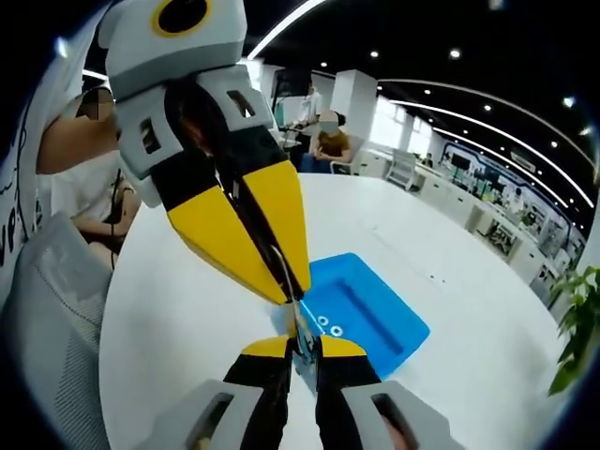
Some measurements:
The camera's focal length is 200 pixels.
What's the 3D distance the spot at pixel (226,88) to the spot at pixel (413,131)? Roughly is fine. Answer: 255 inches
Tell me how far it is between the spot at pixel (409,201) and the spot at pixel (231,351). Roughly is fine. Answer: 35 inches
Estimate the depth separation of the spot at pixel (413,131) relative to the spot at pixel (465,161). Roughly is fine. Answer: 58 inches
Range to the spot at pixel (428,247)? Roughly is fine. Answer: 19 inches
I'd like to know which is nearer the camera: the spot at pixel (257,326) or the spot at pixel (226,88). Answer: The spot at pixel (226,88)
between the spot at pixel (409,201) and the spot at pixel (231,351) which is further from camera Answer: The spot at pixel (409,201)
